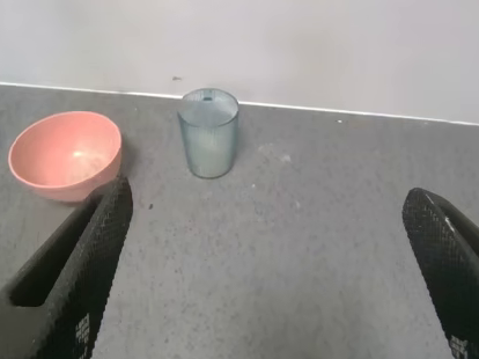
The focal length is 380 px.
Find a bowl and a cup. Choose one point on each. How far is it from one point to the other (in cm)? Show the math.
Bowl: pixel (66, 155), depth ≈ 56.4 cm
Cup: pixel (209, 132), depth ≈ 49.2 cm
Gap in the image plane ≈ 22.2 cm
Depth gap = 56.4 - 49.2 = 7.2 cm
Straight-line distance = √(gap in the image plane² + depth gap²) = √(22.2² + 7.2²) = 23.3 cm
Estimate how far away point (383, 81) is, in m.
0.632
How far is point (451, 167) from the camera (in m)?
0.606
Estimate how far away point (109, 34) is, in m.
0.613
